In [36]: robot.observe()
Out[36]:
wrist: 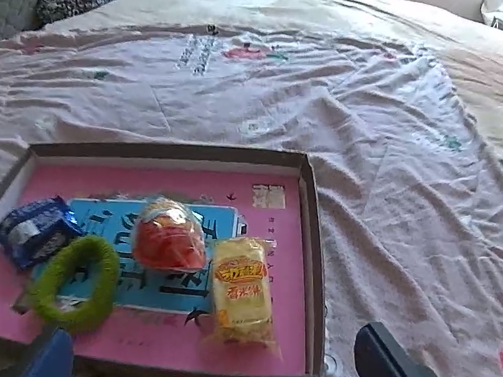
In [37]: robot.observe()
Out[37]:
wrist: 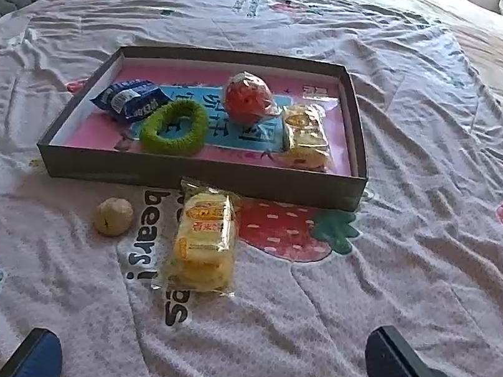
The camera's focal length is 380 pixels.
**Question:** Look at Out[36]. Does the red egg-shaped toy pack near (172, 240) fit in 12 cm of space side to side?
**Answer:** yes

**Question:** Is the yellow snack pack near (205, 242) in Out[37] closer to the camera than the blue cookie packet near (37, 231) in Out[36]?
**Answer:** yes

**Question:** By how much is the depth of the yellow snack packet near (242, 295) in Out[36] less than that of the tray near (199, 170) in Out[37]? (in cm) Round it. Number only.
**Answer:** 7

